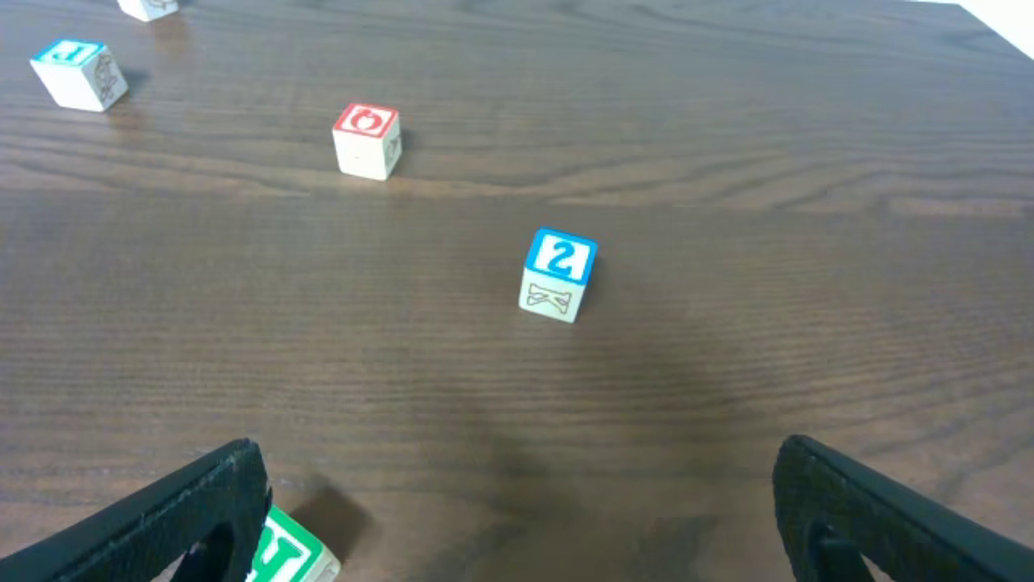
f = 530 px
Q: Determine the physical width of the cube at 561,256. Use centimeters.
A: I'd say 2.9 centimeters.
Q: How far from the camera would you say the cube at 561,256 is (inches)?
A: It's about 9.7 inches away.
